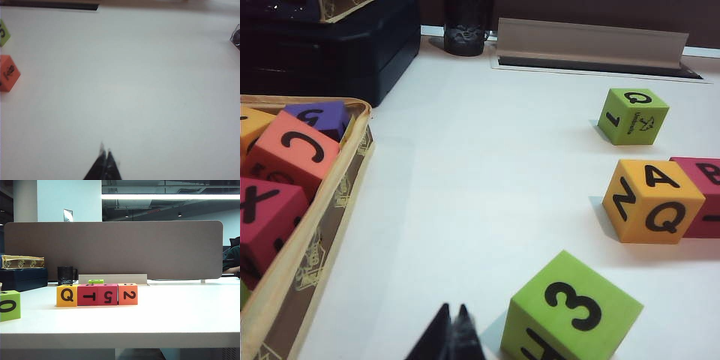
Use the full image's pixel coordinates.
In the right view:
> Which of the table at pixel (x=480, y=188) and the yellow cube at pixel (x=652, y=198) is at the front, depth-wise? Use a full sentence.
Comparing the table at pixel (x=480, y=188) and the yellow cube at pixel (x=652, y=198), the smaller distance from the camera belongs to the yellow cube.
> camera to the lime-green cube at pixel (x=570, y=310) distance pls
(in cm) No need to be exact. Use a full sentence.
Along the camera's viewing axis, the lime-green cube at pixel (x=570, y=310) is 17 cm out.
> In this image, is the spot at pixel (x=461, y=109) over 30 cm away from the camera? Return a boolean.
true
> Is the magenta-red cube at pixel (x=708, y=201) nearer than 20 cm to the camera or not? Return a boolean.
false
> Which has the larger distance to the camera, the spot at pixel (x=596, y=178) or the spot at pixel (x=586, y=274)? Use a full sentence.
Between the spot at pixel (x=586, y=274) and the spot at pixel (x=596, y=178), the one that lies farther from the camera is the spot at pixel (x=596, y=178).
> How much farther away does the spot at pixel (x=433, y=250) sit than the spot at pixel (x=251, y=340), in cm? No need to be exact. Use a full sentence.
Measured from the camera, the spot at pixel (x=433, y=250) sits behind the spot at pixel (x=251, y=340) by 11 cm.
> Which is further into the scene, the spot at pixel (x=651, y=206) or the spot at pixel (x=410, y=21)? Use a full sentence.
In this photo, of the spot at pixel (x=651, y=206) and the spot at pixel (x=410, y=21), the more distant one is the spot at pixel (x=410, y=21).
